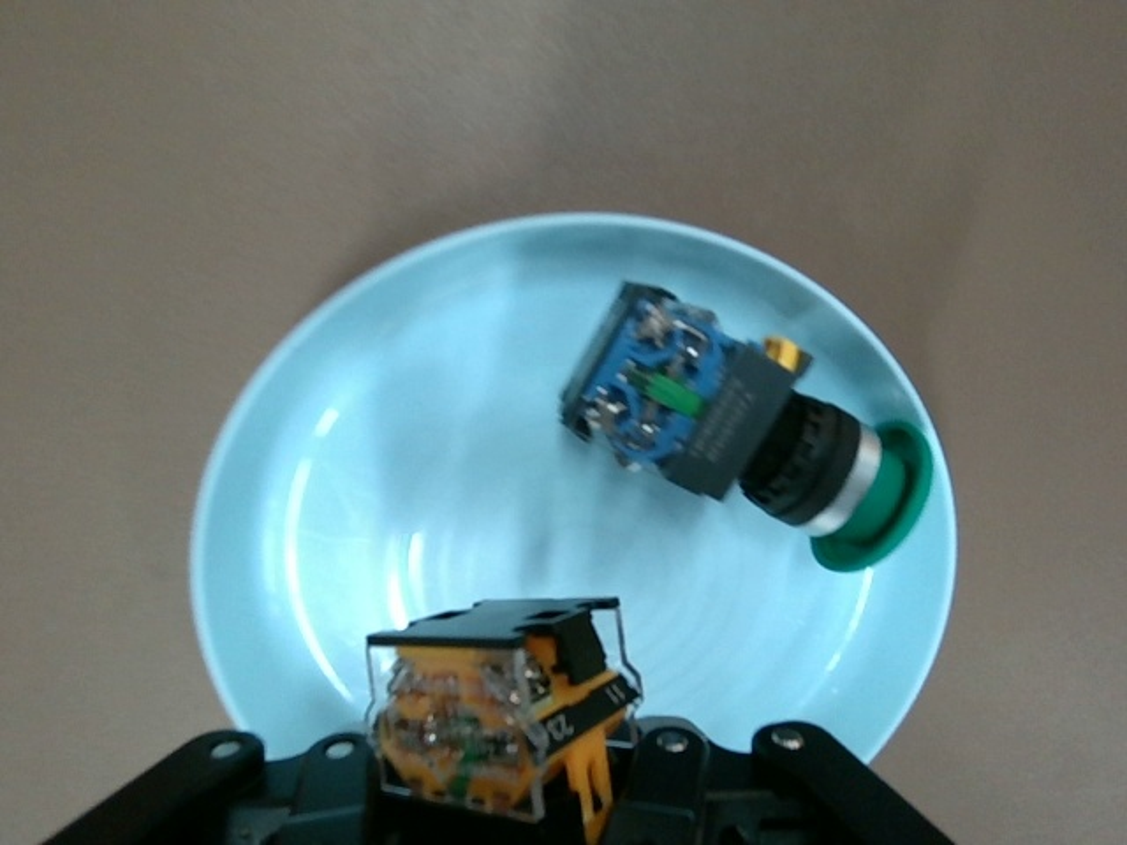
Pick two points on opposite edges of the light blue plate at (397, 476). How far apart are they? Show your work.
True size ~ 17.0 cm
Opposite edges: (203, 484), (950, 488)
Size in the image = sqrt((950 - 203)**2 + (488 - 484)**2) = 747 px
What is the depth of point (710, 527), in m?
0.182
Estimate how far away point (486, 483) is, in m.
0.176
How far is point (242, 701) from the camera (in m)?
0.173
